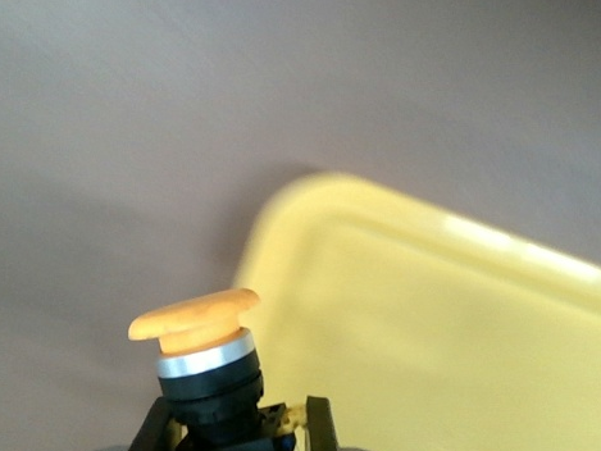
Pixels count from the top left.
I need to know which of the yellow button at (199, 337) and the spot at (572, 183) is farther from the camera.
Between the spot at (572, 183) and the yellow button at (199, 337), the one that lies farther from the camera is the spot at (572, 183).
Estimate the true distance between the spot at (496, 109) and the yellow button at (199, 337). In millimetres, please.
The Euclidean distance from the spot at (496, 109) to the yellow button at (199, 337) measures 182 millimetres.
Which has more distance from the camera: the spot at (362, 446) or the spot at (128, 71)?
Checking the spot at (128, 71) against the spot at (362, 446), the farther from the camera turns out to be the spot at (362, 446).
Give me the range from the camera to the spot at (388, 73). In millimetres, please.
As far as I can tell, the spot at (388, 73) is 236 millimetres from the camera.
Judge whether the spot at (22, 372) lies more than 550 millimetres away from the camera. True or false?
False
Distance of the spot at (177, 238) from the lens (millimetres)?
The distance from the camera to the spot at (177, 238) is 242 millimetres.
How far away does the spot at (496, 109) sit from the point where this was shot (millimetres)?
The spot at (496, 109) lies at roughly 244 millimetres from the camera.
